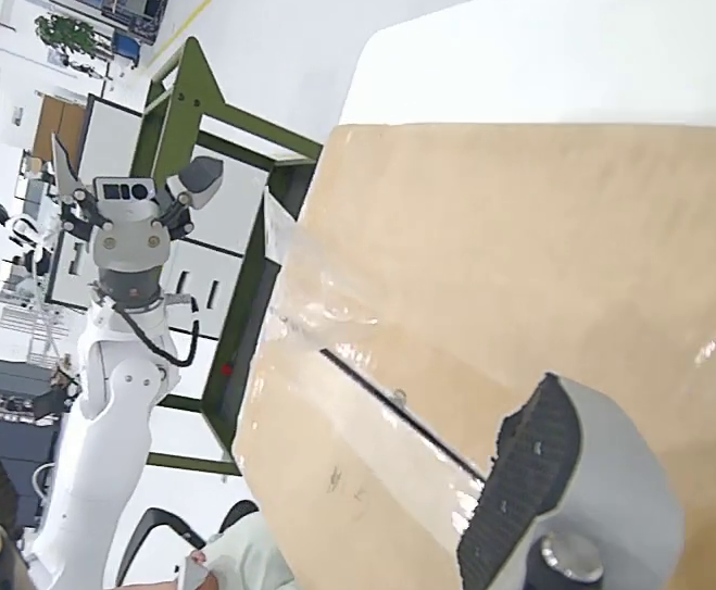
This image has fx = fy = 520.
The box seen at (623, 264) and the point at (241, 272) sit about 113.6 centimeters from each other.
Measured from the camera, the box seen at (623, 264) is 16.2 centimeters away.
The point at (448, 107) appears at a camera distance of 51.4 centimeters.
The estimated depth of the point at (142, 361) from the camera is 48.2 centimeters.
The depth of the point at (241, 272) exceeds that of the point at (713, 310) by 110.0 centimeters.
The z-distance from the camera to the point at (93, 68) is 561.8 centimeters.
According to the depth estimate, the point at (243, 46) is 326.9 centimeters from the camera.
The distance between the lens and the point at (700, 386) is 13.4 centimeters.
